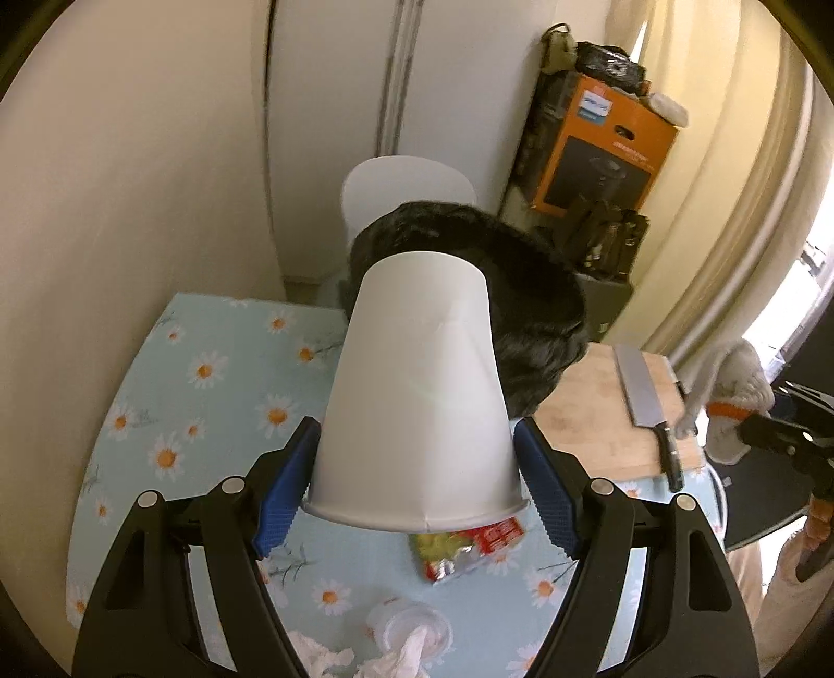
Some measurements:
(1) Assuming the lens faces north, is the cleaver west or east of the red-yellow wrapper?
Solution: East.
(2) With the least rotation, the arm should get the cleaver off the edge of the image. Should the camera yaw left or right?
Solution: Left.
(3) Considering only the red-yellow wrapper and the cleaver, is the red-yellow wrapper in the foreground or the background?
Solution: The foreground.
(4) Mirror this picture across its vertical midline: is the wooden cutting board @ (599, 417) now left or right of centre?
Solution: Left.
